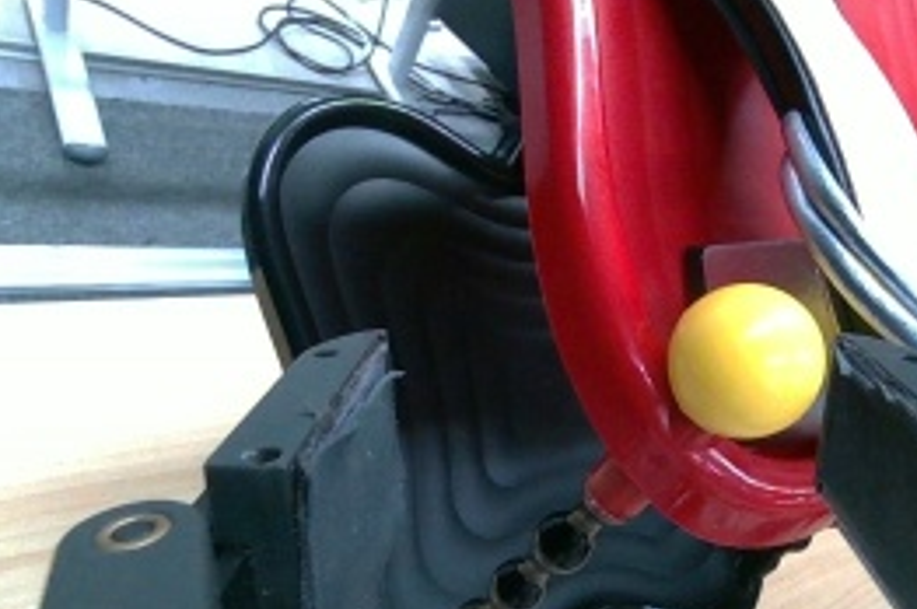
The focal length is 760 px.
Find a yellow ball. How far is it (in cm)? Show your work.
Pixel: (747, 351)
Edge pixels: (747, 285), (747, 435)
Apparent size = 435 - 285 = 150 px
Actual size ~ 3.0 cm
Distance from the camera = focal length * actual size / apparent size = 760 * 3.0 / 150 = 15.2 cm
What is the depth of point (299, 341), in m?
0.32
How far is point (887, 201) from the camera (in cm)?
16.1
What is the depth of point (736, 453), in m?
0.17
